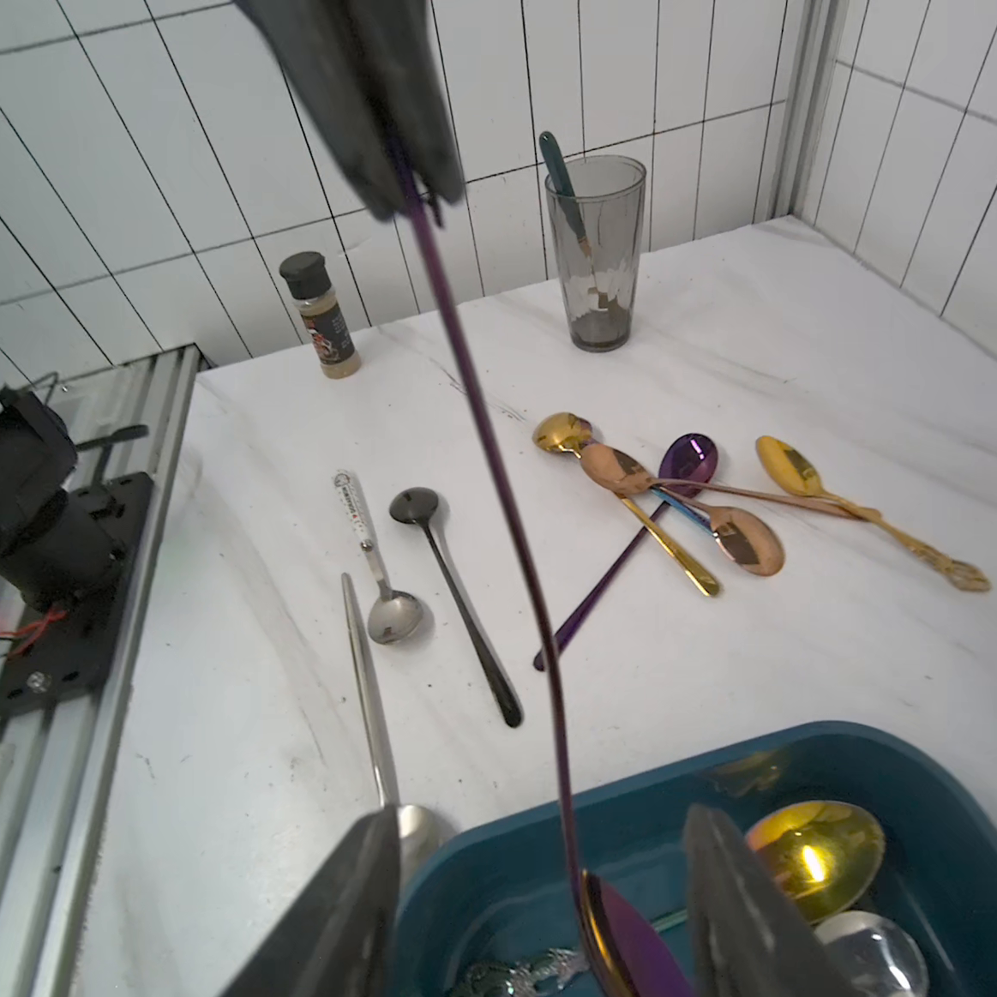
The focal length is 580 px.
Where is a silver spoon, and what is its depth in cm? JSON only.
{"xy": [400, 612], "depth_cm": 37.9}
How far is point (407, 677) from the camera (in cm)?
36.6
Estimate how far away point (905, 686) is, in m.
0.33
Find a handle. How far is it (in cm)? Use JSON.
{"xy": [692, 566], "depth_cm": 38.7}
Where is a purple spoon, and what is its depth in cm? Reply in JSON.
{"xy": [692, 455], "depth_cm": 42.9}
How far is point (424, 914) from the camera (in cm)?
23.7
